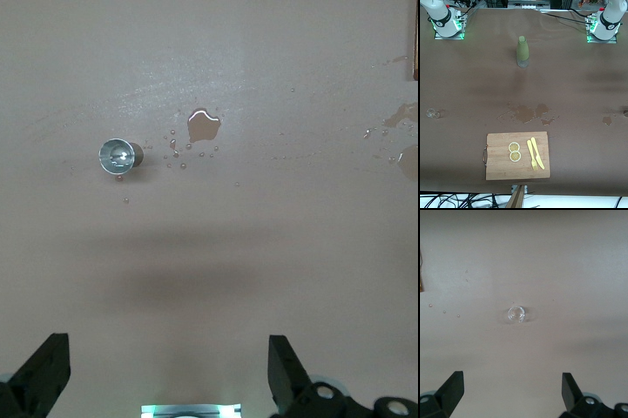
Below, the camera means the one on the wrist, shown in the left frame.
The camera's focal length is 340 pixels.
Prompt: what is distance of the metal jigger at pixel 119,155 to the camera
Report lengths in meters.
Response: About 0.46 m

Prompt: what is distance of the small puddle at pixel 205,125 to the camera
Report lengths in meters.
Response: About 0.56 m

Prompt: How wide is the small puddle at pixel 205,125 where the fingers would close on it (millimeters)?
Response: About 56 mm

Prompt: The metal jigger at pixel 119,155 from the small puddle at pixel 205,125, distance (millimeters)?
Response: About 167 mm

